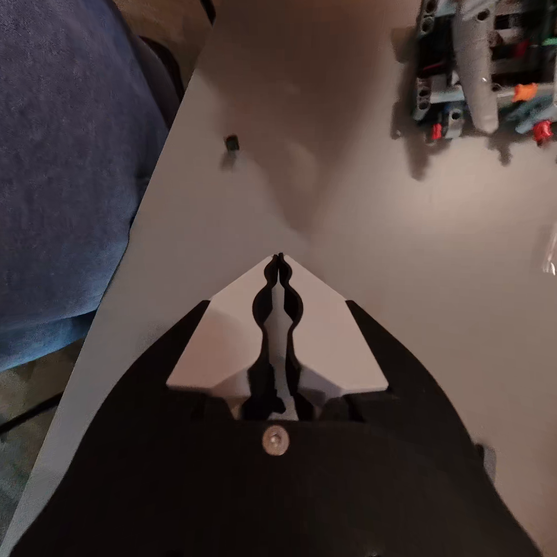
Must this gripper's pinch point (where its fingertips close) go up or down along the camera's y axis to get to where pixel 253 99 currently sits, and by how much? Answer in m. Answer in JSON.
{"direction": "up", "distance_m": 0.119}

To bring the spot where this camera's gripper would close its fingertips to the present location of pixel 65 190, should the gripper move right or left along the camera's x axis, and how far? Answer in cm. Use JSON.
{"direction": "left", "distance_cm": 13.9}

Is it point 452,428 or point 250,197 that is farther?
point 250,197

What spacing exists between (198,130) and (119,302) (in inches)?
6.20

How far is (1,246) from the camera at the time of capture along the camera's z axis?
126mm

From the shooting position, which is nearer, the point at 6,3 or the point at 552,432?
the point at 6,3

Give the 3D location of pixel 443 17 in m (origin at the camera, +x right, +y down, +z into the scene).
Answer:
(0.102, -0.161, 0.144)

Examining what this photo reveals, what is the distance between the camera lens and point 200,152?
0.601ft

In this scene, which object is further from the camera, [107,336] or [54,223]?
[107,336]

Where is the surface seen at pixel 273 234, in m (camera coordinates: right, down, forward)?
(-0.004, -0.034, 0.180)

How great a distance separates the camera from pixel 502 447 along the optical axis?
6.53 inches

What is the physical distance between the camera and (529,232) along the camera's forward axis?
15.4cm

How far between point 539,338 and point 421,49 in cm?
20.8

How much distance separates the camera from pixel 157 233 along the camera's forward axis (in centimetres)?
19.4

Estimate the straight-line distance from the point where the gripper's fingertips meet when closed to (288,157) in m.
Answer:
0.078

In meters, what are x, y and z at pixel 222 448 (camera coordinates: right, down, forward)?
(-0.011, 0.035, 0.048)

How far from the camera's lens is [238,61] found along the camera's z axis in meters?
0.174

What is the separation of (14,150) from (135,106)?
0.085m

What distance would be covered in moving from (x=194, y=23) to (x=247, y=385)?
174.2 cm

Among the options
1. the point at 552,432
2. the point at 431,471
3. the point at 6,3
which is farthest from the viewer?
the point at 552,432

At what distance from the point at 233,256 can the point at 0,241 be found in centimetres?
12.9

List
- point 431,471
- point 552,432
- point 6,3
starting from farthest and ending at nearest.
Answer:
point 552,432 → point 6,3 → point 431,471

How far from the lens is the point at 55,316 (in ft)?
0.580

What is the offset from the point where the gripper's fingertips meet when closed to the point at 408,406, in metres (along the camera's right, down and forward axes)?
(0.033, 0.047, -0.093)

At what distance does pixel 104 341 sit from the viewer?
20.8cm

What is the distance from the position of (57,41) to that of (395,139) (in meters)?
0.215

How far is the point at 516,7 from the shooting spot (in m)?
0.136
